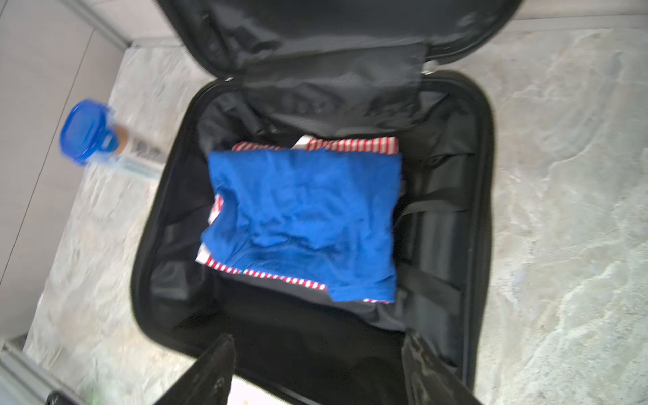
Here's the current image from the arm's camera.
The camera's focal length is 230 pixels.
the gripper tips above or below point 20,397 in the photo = Above
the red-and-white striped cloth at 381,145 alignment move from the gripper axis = 0.092 m right, 0.034 m up
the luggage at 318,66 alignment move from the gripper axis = 0.011 m right, 0.117 m up
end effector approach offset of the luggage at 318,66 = 0.255 m
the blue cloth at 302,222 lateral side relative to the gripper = Left
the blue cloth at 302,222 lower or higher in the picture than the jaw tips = Higher
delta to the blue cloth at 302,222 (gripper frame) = 0.010 m left, 0.051 m down, 0.199 m forward
